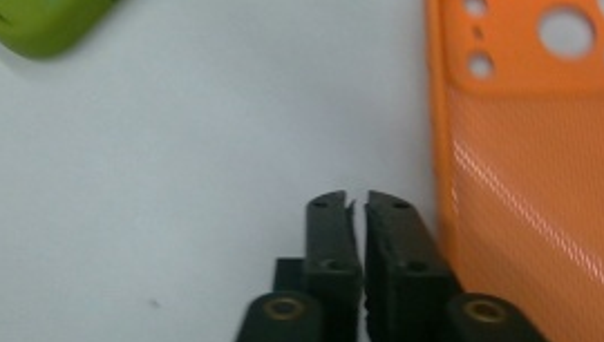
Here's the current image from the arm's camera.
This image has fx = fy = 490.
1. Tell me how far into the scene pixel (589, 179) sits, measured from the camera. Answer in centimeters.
about 12.5 cm
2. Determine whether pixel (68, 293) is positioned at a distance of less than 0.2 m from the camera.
yep
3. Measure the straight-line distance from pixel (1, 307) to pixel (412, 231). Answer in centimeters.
about 11.7 cm
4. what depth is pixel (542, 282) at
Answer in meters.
about 0.119 m
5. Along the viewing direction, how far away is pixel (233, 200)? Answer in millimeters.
about 135 mm
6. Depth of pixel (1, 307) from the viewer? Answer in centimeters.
about 13.4 cm
